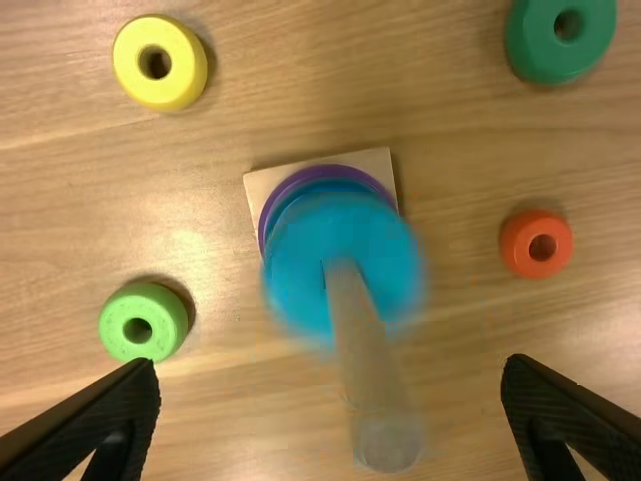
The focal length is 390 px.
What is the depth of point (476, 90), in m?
0.232
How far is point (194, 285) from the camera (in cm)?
25.5
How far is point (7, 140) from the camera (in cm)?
22.7
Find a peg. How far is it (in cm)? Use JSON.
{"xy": [380, 402], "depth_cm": 7.5}
